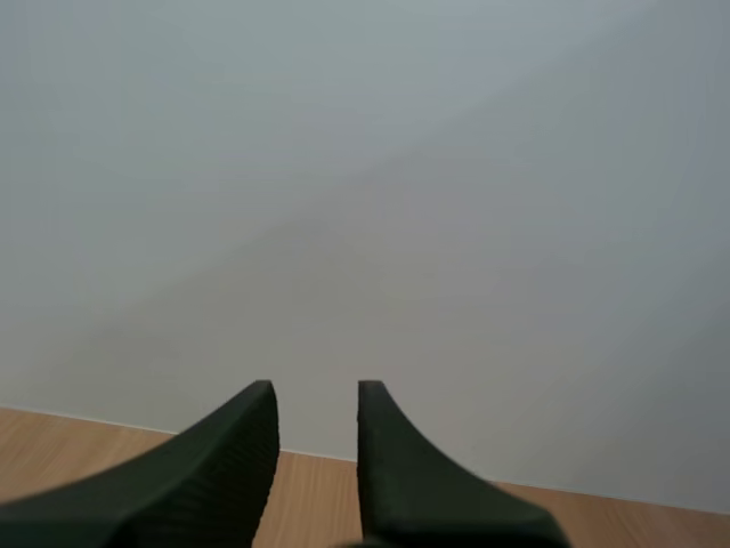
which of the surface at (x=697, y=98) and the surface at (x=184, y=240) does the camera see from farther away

surface at (x=184, y=240)

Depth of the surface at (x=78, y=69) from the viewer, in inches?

12.8

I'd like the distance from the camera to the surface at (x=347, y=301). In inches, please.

15.4

